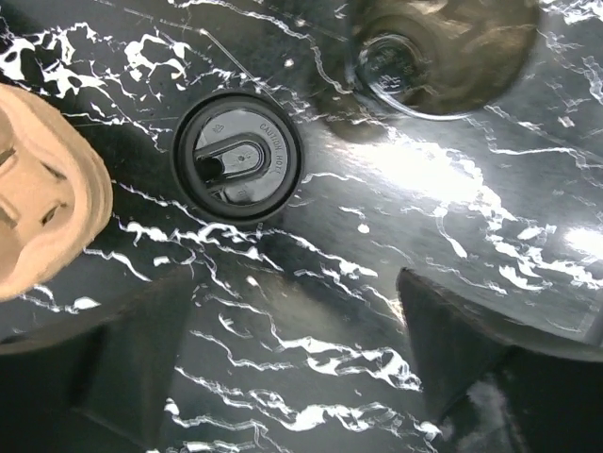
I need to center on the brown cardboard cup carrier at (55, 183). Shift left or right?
The brown cardboard cup carrier at (55, 183)? left.
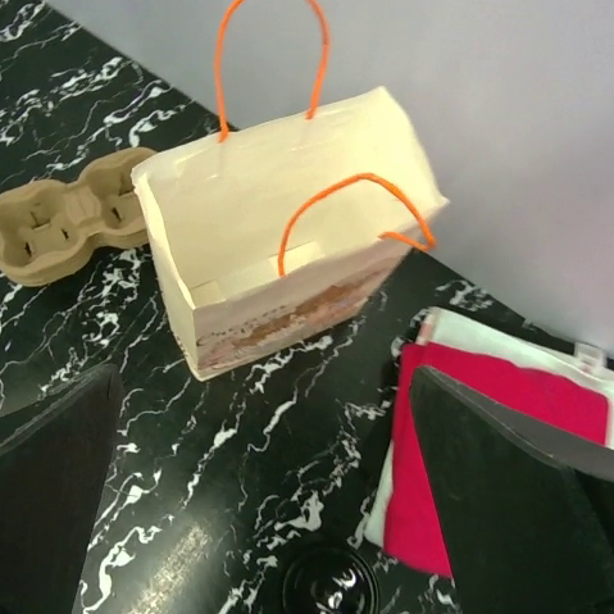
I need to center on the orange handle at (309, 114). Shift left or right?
The orange handle at (309, 114)? right.
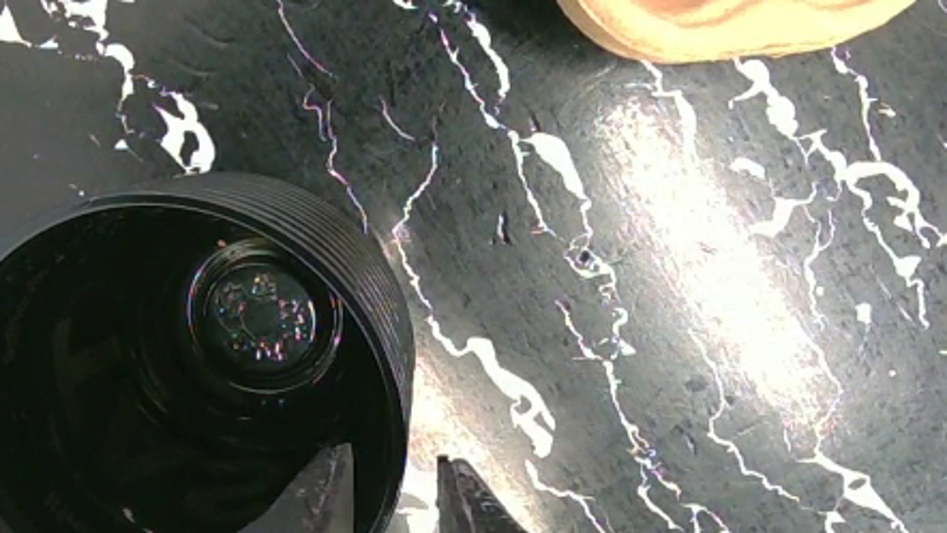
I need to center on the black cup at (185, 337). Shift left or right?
The black cup at (185, 337)? left.
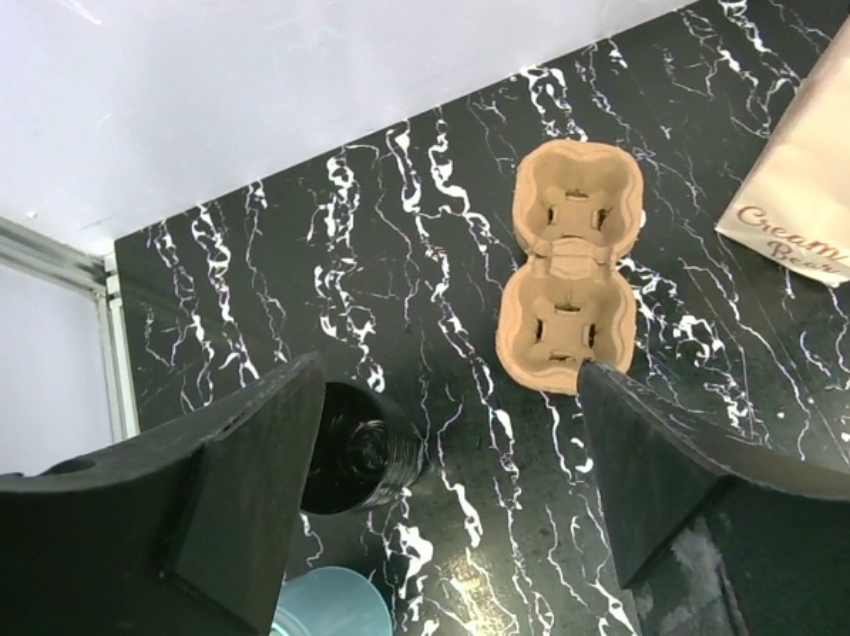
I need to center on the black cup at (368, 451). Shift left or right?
The black cup at (368, 451)? left.
